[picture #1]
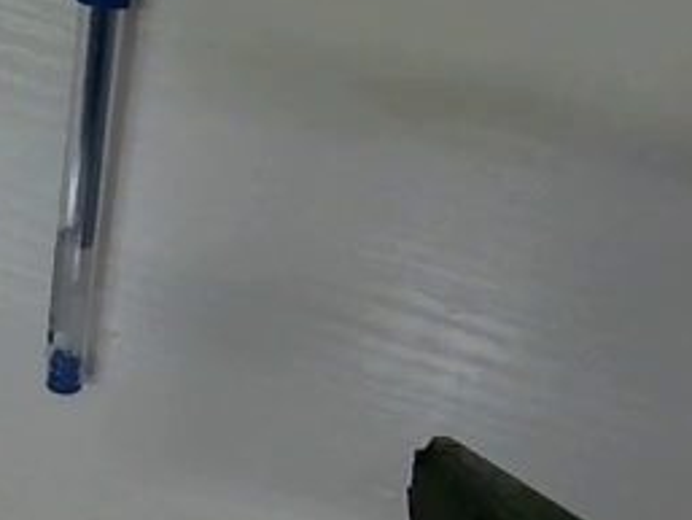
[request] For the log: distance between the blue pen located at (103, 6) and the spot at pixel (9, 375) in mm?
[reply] around 88 mm
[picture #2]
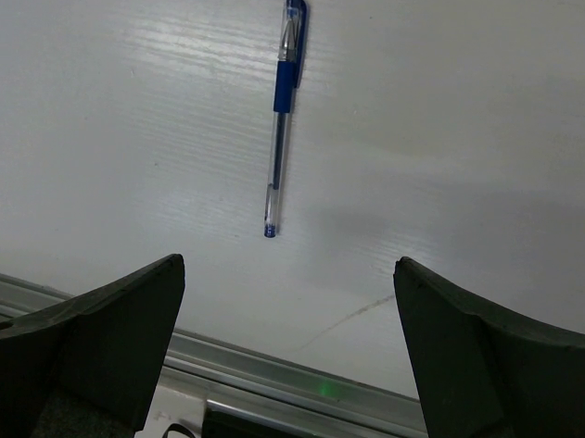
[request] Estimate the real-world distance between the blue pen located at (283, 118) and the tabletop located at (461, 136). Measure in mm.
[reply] around 106 mm
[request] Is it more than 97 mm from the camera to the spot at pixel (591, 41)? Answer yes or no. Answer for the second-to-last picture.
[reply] yes
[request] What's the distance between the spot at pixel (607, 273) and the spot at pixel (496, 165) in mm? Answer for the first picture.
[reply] around 31 mm
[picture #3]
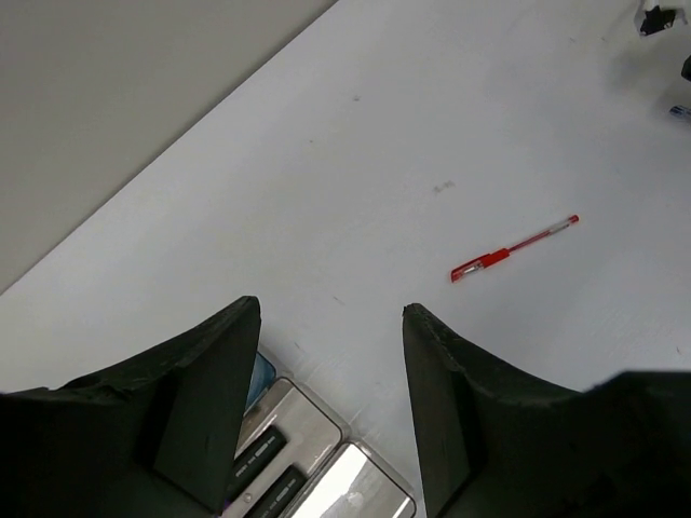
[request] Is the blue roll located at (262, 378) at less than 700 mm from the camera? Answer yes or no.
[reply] yes
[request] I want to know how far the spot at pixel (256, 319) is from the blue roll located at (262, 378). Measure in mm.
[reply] around 241 mm
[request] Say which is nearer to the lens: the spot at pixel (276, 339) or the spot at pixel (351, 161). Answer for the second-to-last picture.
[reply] the spot at pixel (351, 161)
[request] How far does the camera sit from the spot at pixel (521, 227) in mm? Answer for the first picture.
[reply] around 213 mm
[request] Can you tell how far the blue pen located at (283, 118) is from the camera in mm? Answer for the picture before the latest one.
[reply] around 225 mm
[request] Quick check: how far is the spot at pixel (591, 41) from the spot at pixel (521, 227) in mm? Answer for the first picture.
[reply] around 36 mm
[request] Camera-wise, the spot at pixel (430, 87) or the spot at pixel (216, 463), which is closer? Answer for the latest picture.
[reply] the spot at pixel (216, 463)
